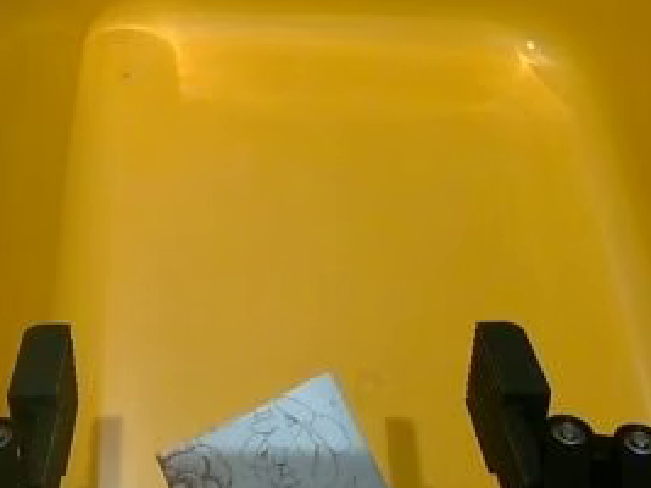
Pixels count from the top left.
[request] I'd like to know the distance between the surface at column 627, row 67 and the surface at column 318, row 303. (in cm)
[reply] 13.2 centimeters.
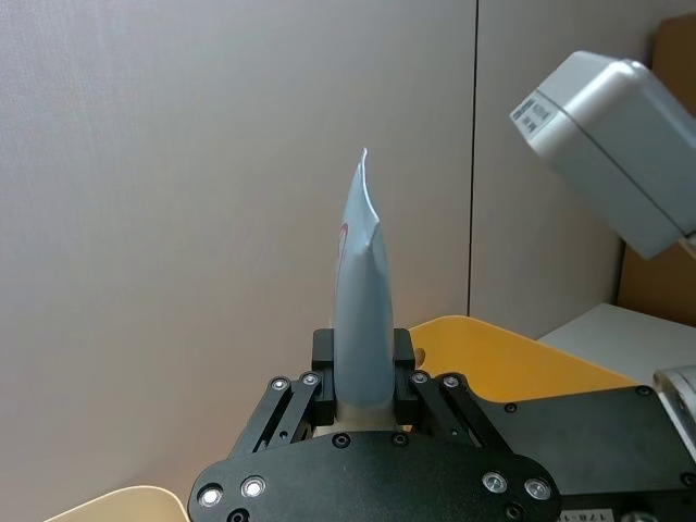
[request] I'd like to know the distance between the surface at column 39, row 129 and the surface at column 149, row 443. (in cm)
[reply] 26.5 centimeters.
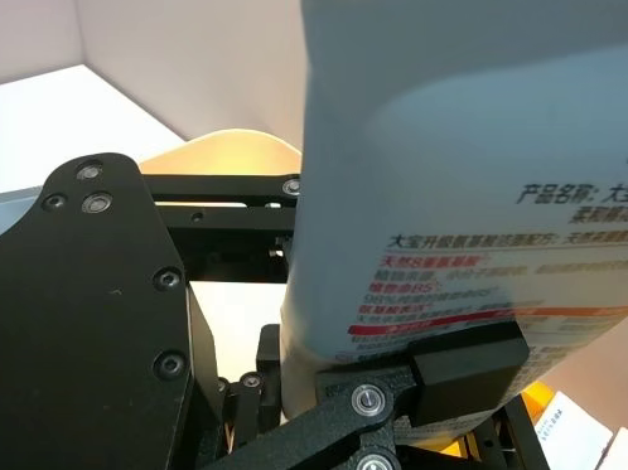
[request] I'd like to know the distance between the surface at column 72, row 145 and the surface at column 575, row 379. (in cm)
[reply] 54.7 centimeters.
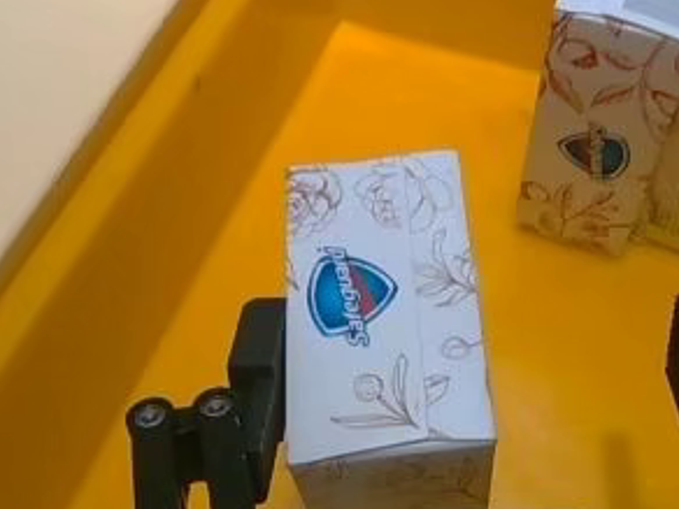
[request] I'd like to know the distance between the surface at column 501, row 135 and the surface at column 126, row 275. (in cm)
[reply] 13.9 centimeters.
